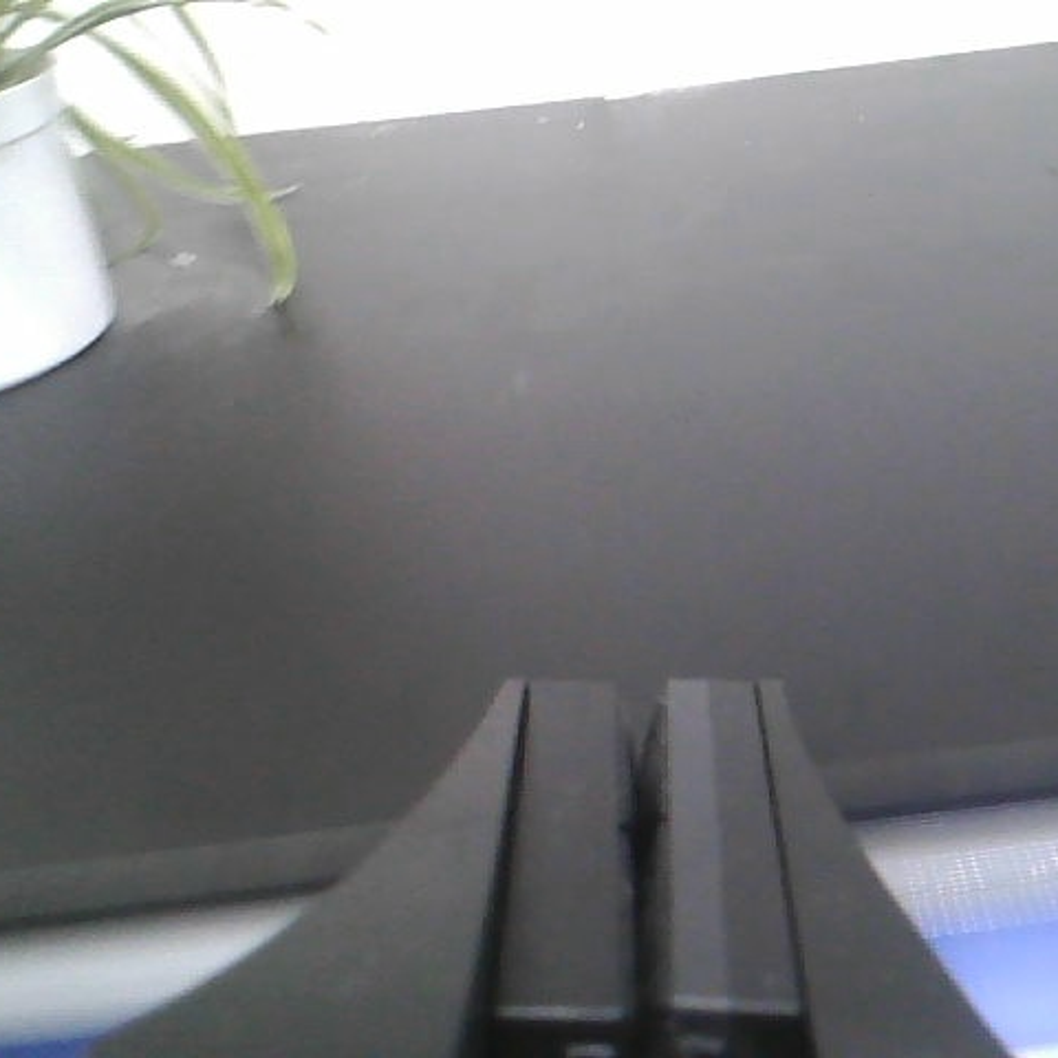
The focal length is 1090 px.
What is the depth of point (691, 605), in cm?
34.1
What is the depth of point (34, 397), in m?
0.523
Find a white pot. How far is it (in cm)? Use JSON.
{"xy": [18, 245], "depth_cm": 51.3}
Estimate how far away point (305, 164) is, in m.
0.829
